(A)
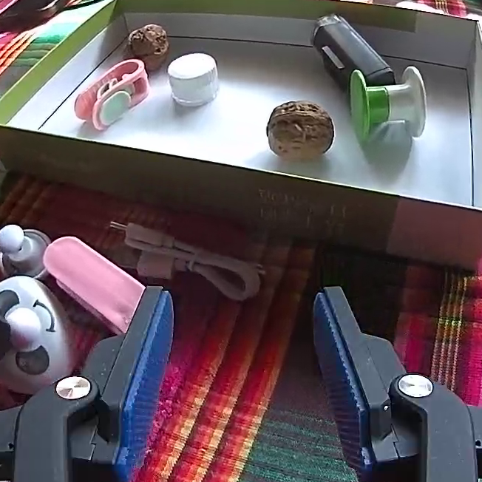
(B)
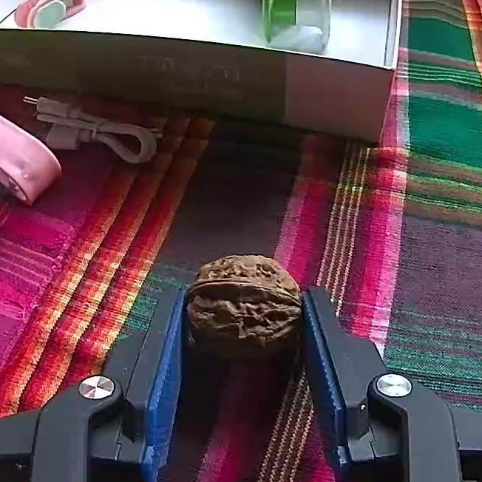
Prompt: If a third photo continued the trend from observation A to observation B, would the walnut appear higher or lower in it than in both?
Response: lower

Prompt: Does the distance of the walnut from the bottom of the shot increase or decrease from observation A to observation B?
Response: decrease

